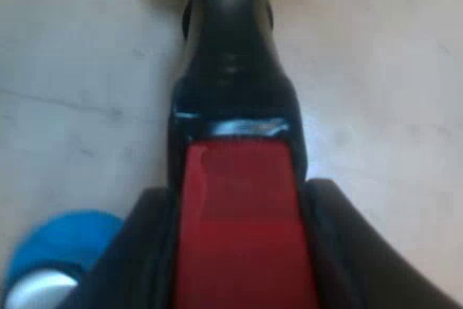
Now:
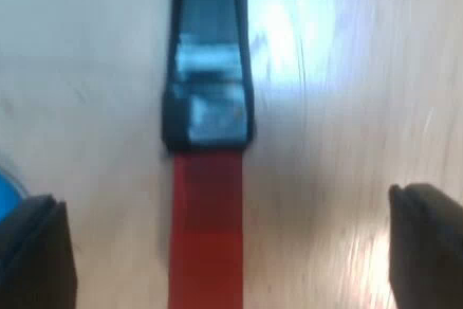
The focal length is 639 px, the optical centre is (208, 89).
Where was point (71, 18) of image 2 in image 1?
hidden
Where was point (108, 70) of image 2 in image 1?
hidden
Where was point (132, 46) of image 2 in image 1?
hidden
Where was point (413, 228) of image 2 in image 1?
on the gripper
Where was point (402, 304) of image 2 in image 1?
on the gripper
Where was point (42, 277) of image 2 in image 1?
on the gripper
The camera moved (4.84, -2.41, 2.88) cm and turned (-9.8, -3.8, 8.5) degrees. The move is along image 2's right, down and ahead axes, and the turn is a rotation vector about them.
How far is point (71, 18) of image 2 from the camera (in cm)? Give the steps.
In image 1: hidden, so can't triangulate
Depth ≈ 20.9 cm
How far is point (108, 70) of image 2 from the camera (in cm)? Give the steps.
In image 1: hidden, so can't triangulate
Depth ≈ 20.9 cm
